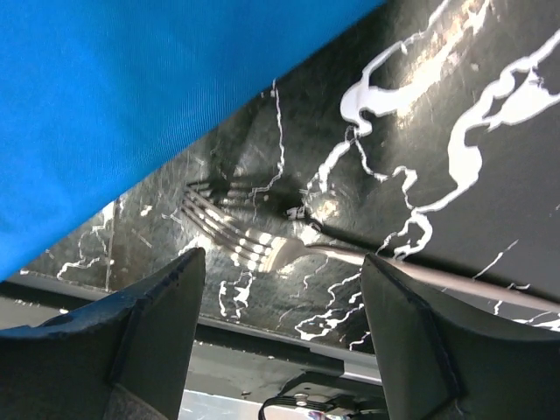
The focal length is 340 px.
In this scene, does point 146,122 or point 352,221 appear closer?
point 146,122

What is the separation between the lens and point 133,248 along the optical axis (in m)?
0.181

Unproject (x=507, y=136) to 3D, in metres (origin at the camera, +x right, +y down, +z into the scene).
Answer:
(0.079, -0.027, 0.119)

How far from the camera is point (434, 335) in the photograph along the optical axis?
2.97 inches

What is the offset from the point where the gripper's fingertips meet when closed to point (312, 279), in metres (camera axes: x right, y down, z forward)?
(0.018, 0.018, 0.044)

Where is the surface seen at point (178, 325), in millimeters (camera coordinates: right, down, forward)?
(-35, 37, 114)

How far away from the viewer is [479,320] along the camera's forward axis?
0.074 metres

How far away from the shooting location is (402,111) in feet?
0.376

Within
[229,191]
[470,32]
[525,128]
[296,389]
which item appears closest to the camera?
[470,32]

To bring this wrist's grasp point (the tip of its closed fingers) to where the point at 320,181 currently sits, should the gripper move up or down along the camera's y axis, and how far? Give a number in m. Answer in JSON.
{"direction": "up", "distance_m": 0.032}

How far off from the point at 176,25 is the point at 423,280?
6.25 inches

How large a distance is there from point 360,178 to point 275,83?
0.051 metres

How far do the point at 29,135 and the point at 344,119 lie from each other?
0.114 meters

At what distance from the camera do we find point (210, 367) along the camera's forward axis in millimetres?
300

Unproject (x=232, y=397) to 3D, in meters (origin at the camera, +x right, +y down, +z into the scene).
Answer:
(-0.054, 0.193, 0.357)

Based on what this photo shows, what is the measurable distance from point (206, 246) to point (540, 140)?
0.485 feet

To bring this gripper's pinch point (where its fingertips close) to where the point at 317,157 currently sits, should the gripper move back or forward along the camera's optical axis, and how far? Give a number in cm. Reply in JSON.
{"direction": "back", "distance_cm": 1.8}

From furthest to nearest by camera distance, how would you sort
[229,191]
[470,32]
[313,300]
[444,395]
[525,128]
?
[313,300] → [229,191] → [525,128] → [470,32] → [444,395]

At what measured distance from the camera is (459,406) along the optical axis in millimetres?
67

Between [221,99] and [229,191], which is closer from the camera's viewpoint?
[221,99]

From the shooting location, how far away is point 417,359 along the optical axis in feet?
0.278

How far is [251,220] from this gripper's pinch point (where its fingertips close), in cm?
2.3

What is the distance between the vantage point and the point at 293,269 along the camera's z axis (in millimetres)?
186

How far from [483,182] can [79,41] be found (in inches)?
5.85

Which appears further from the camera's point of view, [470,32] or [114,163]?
[114,163]

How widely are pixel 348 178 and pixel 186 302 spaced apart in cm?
7.8

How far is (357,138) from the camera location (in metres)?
0.124
